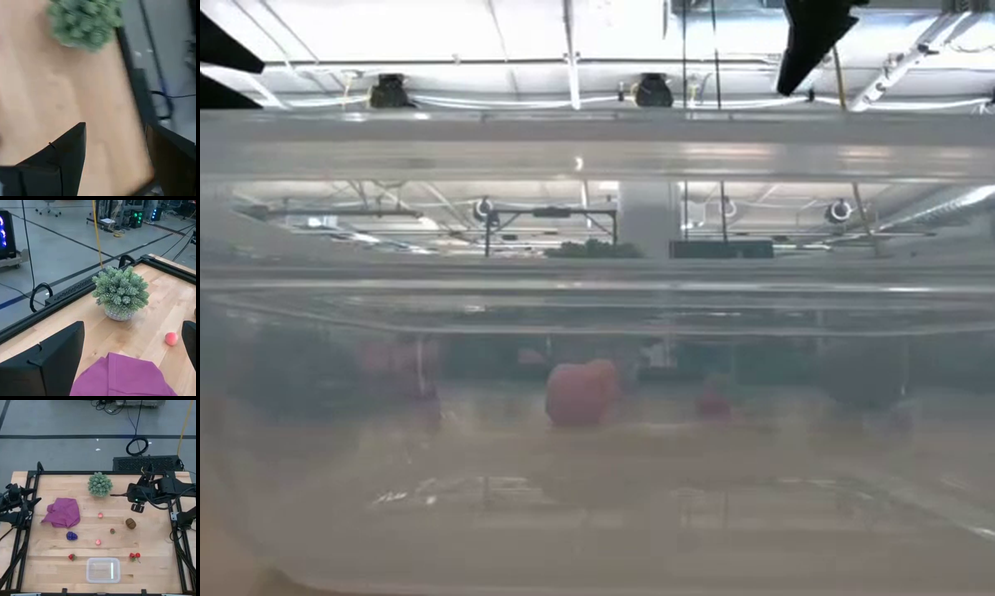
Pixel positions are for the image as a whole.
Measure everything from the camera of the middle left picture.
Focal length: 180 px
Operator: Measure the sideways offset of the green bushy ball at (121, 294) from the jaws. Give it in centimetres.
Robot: 0.5 left
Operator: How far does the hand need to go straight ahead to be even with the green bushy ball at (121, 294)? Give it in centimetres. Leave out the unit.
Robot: 31.1
